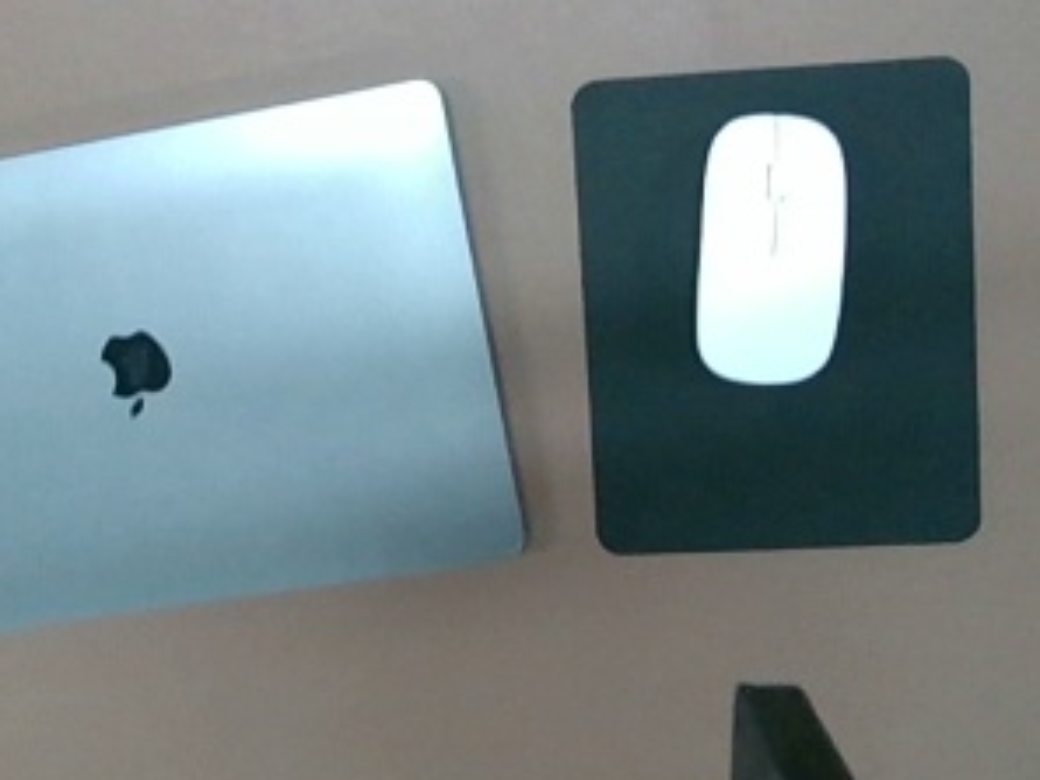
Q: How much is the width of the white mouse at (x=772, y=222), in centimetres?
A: about 5.8 cm
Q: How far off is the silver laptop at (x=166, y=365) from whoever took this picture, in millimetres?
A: about 591 mm
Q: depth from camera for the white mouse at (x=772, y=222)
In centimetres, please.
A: about 56.8 cm
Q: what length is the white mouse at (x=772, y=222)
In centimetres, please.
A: about 11.4 cm
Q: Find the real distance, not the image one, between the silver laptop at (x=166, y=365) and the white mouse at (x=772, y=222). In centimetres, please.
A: about 26.6 cm
